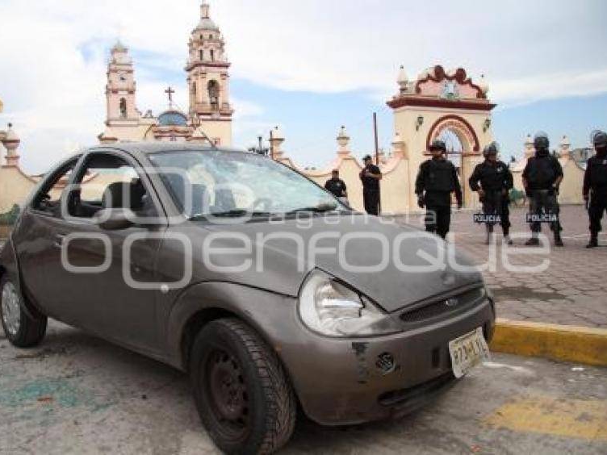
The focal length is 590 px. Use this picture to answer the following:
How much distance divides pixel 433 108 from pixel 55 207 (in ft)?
68.5

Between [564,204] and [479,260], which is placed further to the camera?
[564,204]

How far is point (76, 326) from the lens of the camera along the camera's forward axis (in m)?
3.94

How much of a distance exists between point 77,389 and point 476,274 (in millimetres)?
2582

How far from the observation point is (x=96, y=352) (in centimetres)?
458

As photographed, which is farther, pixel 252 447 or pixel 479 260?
pixel 479 260

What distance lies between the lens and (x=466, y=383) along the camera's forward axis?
3.75 m

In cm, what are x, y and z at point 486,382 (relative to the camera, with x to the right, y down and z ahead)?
(115, 98, 377)

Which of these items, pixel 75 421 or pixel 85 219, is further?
pixel 85 219

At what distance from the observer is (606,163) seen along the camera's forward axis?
9.03m

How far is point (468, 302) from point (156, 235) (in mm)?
1714

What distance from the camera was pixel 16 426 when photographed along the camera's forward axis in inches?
126

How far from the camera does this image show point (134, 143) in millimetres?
4024

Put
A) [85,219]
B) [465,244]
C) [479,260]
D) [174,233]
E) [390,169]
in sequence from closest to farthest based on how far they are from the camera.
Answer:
[174,233] < [85,219] < [479,260] < [465,244] < [390,169]

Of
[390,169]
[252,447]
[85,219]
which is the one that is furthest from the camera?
[390,169]

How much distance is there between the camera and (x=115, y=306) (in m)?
3.49

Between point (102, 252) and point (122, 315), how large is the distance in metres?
0.42

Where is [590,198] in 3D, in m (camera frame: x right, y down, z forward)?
(4.53, -0.45, 9.47)

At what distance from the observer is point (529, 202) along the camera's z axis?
10168 millimetres

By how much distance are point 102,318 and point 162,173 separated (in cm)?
97

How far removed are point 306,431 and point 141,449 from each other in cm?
83

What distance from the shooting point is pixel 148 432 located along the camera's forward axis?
10.2 feet

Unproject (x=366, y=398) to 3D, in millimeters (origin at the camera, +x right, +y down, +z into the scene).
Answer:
(270, 741, 2570)
